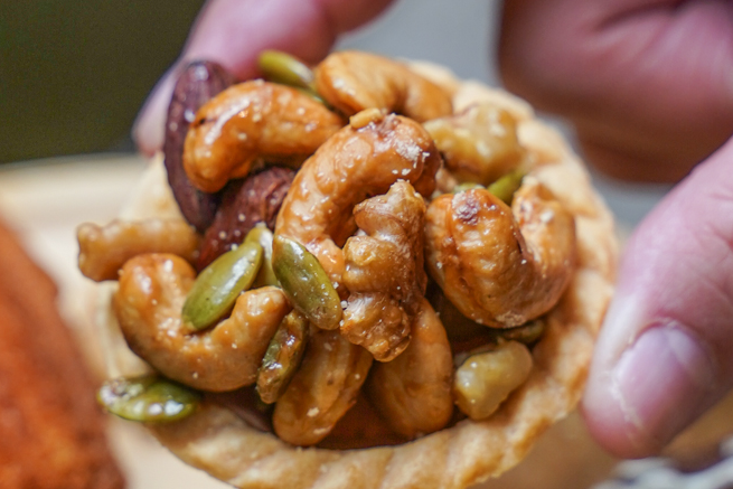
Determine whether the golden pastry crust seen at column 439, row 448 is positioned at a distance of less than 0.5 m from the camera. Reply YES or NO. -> YES
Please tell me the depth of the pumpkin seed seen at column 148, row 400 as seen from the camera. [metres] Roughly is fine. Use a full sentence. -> The pumpkin seed seen at column 148, row 400 lies at roughly 0.19 m from the camera.
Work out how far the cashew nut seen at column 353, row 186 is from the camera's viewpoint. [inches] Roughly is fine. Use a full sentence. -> The cashew nut seen at column 353, row 186 appears at a camera distance of 7 in.
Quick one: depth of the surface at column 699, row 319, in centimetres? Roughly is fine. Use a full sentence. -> From where the picture was taken, the surface at column 699, row 319 is about 20 cm away.
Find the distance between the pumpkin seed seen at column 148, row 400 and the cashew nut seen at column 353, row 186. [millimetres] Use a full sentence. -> The vector from the pumpkin seed seen at column 148, row 400 to the cashew nut seen at column 353, row 186 has a length of 36 mm.
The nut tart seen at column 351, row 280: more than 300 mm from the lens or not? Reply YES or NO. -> NO
